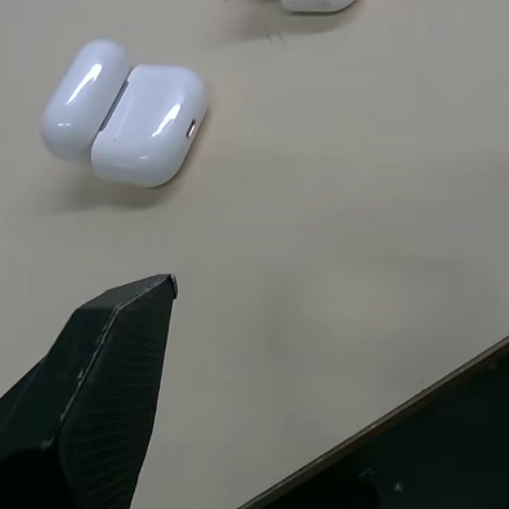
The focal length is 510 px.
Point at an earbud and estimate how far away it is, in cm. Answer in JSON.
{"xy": [135, 117], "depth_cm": 18.3}
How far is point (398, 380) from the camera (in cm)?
13.4
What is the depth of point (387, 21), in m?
0.20
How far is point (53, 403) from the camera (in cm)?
5.9
